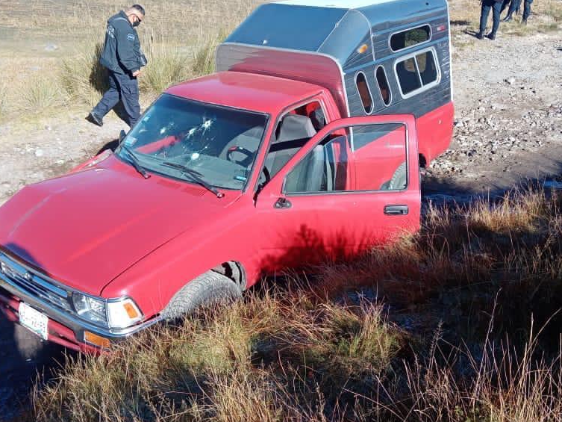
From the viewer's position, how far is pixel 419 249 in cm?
490

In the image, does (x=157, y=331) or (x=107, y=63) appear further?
(x=107, y=63)

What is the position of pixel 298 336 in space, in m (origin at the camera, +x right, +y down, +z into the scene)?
(0.11, 0.79, 3.73)

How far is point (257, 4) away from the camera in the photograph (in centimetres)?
2521

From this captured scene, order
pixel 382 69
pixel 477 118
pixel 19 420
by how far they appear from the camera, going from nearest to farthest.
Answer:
1. pixel 19 420
2. pixel 382 69
3. pixel 477 118

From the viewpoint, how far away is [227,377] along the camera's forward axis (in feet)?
10.6

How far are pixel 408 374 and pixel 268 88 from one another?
10.9 feet

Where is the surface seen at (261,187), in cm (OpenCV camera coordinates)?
(-15, -18, 465)

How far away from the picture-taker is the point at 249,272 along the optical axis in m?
4.63

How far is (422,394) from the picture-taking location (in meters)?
2.60

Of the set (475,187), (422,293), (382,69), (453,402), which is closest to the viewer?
(453,402)

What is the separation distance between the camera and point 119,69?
884cm

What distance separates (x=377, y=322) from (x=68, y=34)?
1664cm

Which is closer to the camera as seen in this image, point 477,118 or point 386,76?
point 386,76

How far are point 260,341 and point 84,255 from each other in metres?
1.28

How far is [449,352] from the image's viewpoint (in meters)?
3.38

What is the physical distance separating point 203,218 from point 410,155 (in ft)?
6.50

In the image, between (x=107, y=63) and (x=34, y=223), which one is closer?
(x=34, y=223)

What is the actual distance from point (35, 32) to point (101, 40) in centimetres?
800

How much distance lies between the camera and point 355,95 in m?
6.00

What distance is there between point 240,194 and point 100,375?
1626 mm

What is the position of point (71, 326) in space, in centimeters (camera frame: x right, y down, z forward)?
(-135, 75, 395)

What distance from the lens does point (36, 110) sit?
949cm
